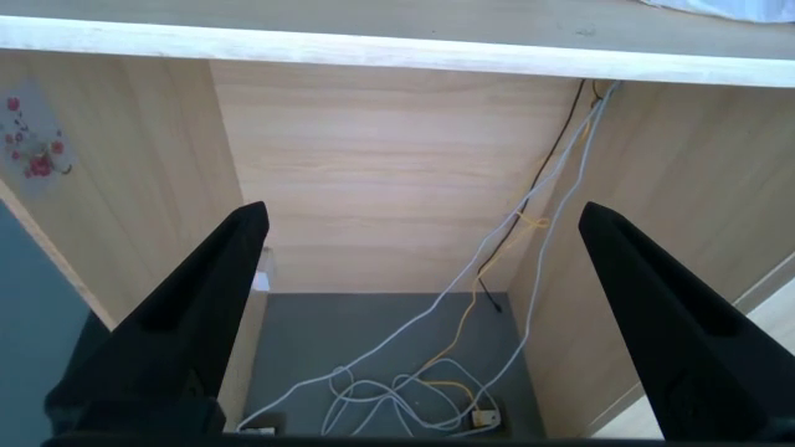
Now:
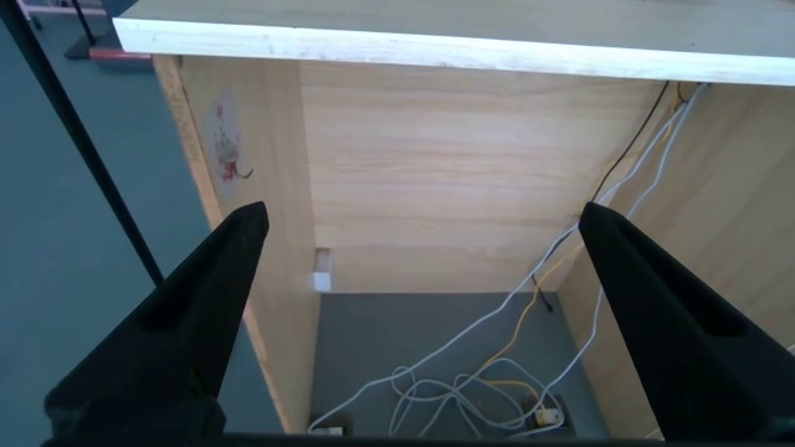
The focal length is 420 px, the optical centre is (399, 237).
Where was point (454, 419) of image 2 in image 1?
[388, 420]
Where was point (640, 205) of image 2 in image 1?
[567, 203]
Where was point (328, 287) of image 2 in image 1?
[267, 287]
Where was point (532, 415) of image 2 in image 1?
[467, 416]
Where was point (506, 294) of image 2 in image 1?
[454, 295]
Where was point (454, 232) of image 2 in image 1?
[391, 231]
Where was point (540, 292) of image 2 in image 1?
[486, 292]
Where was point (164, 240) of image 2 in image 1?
hidden
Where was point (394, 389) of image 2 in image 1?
[331, 389]
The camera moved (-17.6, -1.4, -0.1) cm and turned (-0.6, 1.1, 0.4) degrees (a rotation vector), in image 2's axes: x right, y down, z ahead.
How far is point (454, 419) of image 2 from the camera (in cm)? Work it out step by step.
Match in image 1: (388, 420)
Lens distortion: small
With the camera's turn undone = (388, 420) rotated by (0.6, -1.1, -0.4) degrees = (381, 415)
Parallax in x = 381 − 454 = -73 px
Pixels from centre = 381 − 399 = -18 px
Depth = (focal length × move right − pixels from centre × move ahead) ÷ parallax = (420 × (-17.6) − (-18) × (-0.1)) ÷ (-73) = (-7392 − 1.8) ÷ (-73) = -7393.8 ÷ (-73) = 101.3 cm
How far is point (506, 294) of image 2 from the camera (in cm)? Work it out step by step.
Match in image 1: (454, 295)
Lens distortion: small
With the camera's turn undone = (454, 295) rotated by (0.6, -1.1, -0.4) degrees = (446, 290)
Parallax in x = 446 − 506 = -60 px
Pixels from centre = 446 − 399 = 47 px
Depth = (focal length × move right − pixels from centre × move ahead) ÷ parallax = (420 × (-17.6) − 47 × (-0.1)) ÷ (-60) = (-7392 − (-4.7)) ÷ (-60) = -7387.3 ÷ (-60) = 123.1 cm
